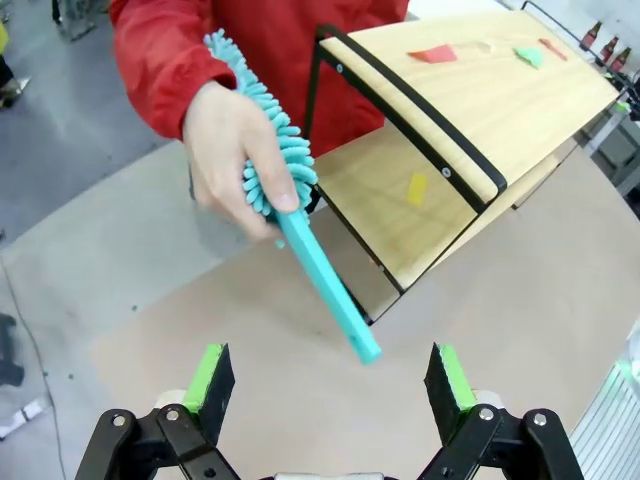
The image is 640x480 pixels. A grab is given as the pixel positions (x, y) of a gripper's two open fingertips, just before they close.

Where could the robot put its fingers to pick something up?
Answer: [[382, 121], [432, 101]]

